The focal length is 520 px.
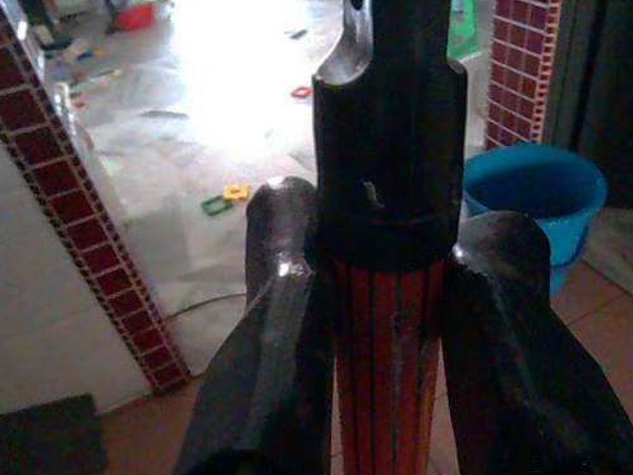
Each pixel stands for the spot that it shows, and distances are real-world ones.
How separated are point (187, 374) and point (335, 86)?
102.6 cm

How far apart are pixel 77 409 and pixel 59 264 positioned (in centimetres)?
30.0

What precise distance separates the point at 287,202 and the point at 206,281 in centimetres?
117.5

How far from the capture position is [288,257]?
0.083 metres

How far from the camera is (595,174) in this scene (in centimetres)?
95.8

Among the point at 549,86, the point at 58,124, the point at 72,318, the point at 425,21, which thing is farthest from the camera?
the point at 549,86

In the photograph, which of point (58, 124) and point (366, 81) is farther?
point (58, 124)

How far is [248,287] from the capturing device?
3.56 inches

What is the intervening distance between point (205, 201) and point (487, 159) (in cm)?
79.2

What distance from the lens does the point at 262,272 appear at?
0.085 meters

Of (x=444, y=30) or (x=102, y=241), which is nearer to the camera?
(x=444, y=30)

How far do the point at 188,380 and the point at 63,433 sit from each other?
0.221 m

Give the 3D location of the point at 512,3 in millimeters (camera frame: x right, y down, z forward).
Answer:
(402, -482, 1034)

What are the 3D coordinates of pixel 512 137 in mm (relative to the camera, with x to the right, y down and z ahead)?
(454, -233, 1178)

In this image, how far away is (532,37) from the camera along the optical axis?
3.340 ft

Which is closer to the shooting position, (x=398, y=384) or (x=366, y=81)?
(x=366, y=81)

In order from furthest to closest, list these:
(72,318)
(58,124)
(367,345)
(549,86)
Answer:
1. (549,86)
2. (72,318)
3. (58,124)
4. (367,345)

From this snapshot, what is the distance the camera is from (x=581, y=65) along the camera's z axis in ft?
3.449

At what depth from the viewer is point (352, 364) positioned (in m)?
0.098

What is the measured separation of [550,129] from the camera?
1.126m

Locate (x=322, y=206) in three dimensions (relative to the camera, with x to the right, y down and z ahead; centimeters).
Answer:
(0.1, -0.5, 8.3)

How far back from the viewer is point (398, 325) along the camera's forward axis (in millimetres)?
88

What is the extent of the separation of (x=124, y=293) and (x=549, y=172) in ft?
2.789
